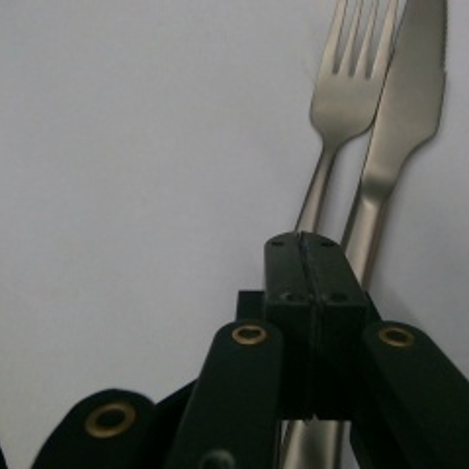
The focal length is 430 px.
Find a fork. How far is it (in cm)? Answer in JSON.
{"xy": [348, 83], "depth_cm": 15.2}
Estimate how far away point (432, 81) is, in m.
0.147
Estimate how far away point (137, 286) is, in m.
0.137
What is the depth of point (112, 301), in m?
0.136
